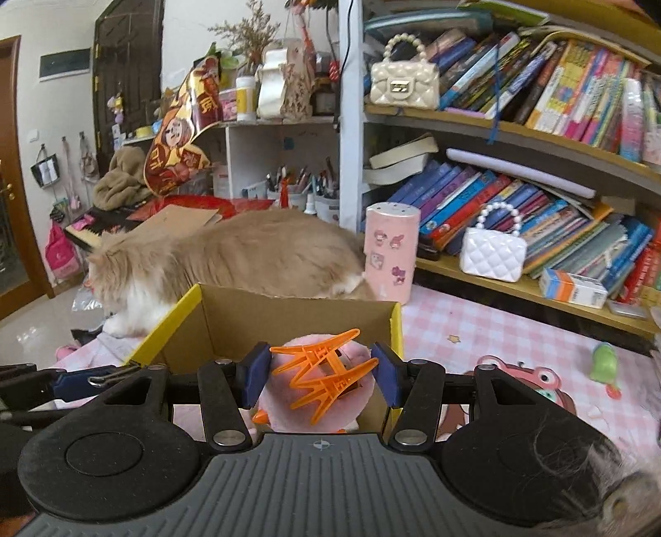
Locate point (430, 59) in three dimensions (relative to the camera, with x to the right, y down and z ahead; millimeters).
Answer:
(201, -390, 435)

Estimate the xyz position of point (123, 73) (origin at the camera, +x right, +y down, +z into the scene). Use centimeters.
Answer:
(-123.4, -126.5, 133.6)

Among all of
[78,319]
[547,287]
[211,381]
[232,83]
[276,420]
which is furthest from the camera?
[78,319]

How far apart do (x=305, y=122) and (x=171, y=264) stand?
0.430 meters

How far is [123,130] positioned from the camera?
153.1 centimetres

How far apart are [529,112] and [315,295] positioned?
511mm

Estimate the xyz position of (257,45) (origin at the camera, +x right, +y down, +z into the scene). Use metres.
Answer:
(-0.170, -0.626, 0.663)

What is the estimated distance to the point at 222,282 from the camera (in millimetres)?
468

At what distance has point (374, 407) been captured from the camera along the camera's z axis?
328mm

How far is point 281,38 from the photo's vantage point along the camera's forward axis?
67.9cm

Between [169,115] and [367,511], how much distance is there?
1004mm

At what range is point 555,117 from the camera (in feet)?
1.238

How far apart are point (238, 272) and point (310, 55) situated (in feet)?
1.602

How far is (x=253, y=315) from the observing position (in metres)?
0.354

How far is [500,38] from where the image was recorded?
13.92 inches

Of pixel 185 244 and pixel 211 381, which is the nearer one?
pixel 211 381

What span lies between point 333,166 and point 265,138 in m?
0.251

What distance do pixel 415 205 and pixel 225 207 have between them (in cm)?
47.7

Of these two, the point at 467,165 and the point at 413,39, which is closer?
the point at 413,39

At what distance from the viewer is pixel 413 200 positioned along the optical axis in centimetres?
61.0

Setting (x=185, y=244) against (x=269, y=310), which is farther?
(x=185, y=244)

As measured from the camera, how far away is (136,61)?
48.69 inches

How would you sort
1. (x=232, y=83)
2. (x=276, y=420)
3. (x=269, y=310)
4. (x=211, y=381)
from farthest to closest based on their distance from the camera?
(x=232, y=83)
(x=269, y=310)
(x=276, y=420)
(x=211, y=381)
